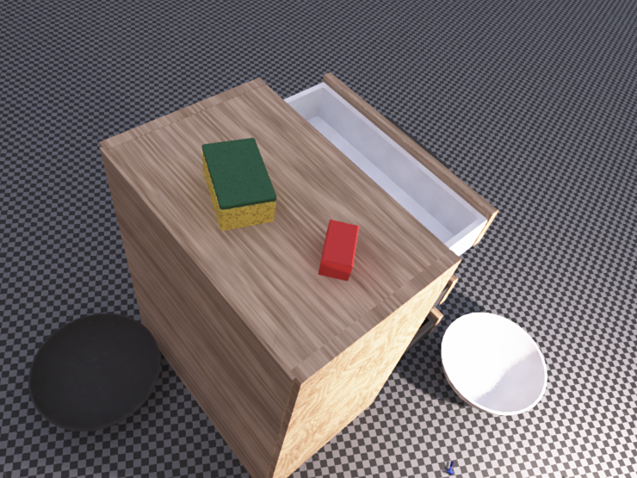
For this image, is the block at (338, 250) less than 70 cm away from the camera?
Yes
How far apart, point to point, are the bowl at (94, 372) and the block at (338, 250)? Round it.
55 cm
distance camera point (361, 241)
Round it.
56 cm
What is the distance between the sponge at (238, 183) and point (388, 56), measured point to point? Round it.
111 cm
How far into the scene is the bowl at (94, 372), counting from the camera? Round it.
87 cm
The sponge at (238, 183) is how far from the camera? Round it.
53 cm
